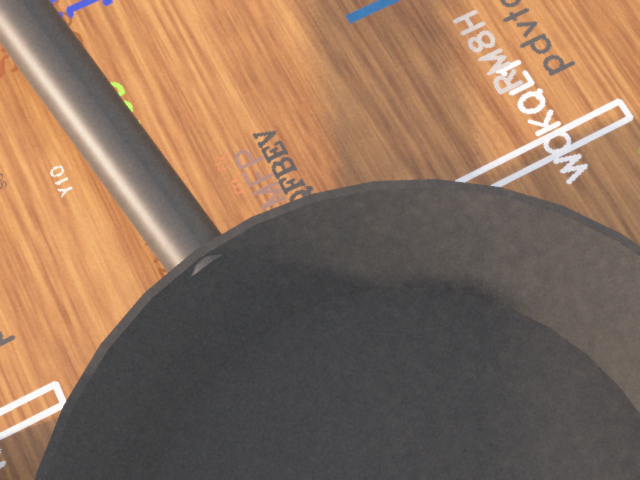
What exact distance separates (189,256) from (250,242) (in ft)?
0.067

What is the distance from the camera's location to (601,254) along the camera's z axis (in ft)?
0.939

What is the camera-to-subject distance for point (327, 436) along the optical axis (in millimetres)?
303

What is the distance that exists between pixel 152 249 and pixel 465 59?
150 mm

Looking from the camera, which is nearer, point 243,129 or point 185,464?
point 185,464

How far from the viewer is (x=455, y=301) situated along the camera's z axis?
1.039ft

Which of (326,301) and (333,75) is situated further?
(333,75)

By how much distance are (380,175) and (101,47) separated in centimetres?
12.4

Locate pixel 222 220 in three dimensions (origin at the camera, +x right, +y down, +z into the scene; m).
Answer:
(-0.037, -0.007, 0.329)

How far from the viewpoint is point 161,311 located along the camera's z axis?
0.280 metres

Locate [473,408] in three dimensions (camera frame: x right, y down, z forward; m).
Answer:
(0.054, 0.059, 0.306)

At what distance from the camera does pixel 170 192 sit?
11.12 inches

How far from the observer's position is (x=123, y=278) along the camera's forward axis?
1.059ft

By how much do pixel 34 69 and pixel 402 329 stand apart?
0.504 feet

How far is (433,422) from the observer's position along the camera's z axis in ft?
0.998

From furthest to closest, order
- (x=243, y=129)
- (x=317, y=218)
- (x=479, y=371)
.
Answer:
(x=243, y=129) > (x=479, y=371) > (x=317, y=218)

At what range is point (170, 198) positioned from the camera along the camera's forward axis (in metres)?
0.282

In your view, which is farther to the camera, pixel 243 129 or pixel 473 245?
pixel 243 129

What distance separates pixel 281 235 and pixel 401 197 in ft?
0.136

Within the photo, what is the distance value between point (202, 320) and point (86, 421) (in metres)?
0.049

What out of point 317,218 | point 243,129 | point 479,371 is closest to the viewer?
point 317,218

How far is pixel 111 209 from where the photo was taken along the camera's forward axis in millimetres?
331

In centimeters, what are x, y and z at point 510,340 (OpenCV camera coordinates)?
(6.8, 3.6, 31.3)
